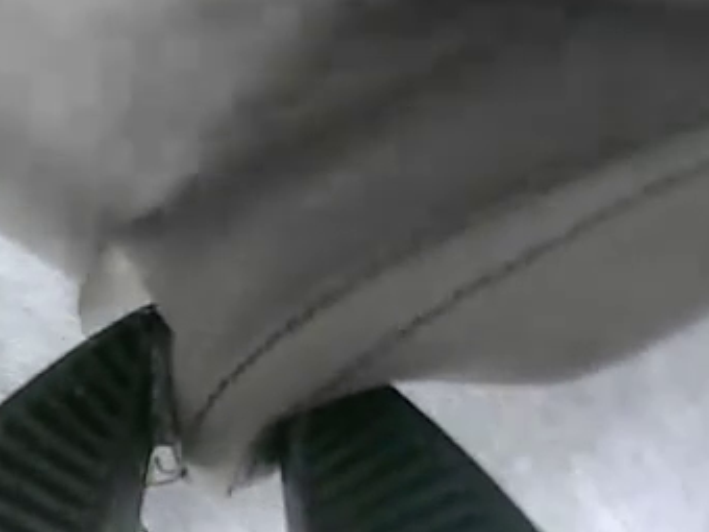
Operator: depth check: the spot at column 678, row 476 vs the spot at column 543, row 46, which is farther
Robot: spot at column 678, row 476
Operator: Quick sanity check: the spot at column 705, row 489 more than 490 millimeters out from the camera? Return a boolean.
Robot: false
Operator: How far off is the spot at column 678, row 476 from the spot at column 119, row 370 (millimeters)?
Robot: 147
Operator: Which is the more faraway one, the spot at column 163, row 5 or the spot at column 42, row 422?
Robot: spot at column 163, row 5
